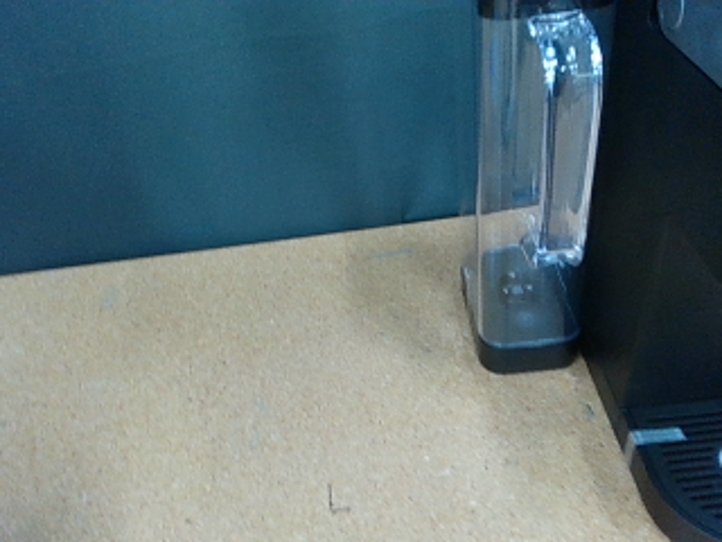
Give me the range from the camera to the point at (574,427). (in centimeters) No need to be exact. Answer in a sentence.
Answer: The point at (574,427) is at a depth of 49 cm.
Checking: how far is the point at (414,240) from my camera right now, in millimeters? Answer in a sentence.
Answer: Along the camera's viewing axis, the point at (414,240) is 670 mm out.
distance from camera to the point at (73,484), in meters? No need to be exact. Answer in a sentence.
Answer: In camera coordinates, the point at (73,484) has a depth of 0.49 m.
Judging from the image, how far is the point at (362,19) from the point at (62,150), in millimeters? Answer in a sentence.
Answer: The vector from the point at (362,19) to the point at (62,150) has a length of 292 mm.
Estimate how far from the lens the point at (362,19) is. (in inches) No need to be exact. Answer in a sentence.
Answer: From where the picture was taken, the point at (362,19) is about 23 in away.
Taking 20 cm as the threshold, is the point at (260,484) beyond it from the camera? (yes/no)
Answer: Yes
